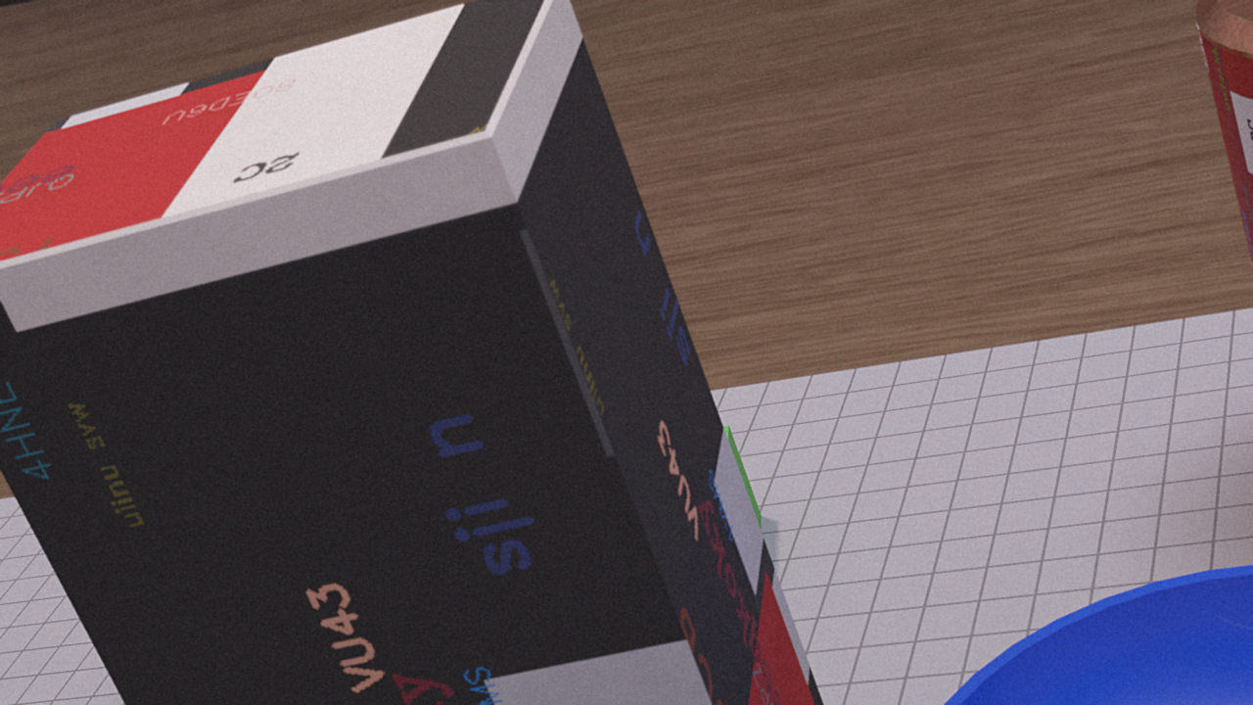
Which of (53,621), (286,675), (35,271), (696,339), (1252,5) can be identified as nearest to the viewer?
(35,271)

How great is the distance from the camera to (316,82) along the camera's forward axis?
360 mm

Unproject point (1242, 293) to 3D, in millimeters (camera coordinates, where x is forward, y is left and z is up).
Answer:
(2244, -617, 59)

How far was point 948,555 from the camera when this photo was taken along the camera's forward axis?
1.590ft

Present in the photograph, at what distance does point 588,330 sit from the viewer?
337 mm

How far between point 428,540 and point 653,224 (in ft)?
8.37

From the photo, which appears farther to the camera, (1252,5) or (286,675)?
(1252,5)

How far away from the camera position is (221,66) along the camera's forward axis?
4.24m

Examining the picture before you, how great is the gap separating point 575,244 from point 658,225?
2.55 m

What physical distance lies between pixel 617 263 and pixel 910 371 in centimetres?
21.4

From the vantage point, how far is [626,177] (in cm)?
38.0

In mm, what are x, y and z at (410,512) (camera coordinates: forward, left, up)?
(345, 33, -25)

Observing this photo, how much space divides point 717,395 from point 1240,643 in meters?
0.20

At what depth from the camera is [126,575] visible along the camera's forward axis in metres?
0.36

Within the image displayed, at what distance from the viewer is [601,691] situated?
1.172 feet

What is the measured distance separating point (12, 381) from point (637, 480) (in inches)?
3.81

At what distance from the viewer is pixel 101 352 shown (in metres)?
0.34

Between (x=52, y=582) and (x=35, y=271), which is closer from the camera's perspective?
(x=35, y=271)

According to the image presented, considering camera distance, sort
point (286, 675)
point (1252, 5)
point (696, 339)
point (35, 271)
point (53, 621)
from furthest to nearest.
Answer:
point (696, 339), point (53, 621), point (1252, 5), point (286, 675), point (35, 271)

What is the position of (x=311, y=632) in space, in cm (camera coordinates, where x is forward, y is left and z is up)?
(35.9, 5.0, -4.5)

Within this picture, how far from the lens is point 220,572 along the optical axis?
0.35 meters

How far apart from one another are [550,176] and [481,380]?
32mm
